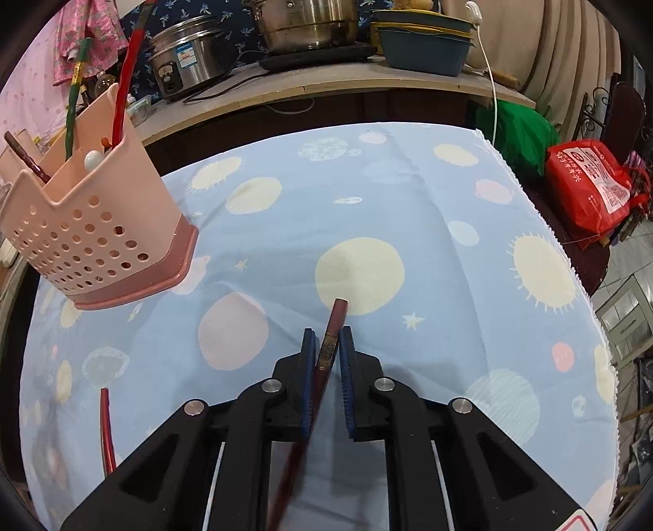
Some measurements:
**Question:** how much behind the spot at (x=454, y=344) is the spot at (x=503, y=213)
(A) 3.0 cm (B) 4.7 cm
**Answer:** B

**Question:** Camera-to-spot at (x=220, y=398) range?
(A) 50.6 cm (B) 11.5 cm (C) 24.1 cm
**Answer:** B

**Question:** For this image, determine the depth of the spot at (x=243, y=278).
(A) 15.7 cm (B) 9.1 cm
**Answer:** A

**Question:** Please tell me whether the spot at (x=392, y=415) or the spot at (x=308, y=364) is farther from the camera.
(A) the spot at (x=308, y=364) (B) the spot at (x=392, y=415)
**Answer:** A

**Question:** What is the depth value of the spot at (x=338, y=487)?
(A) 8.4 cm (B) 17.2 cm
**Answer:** A

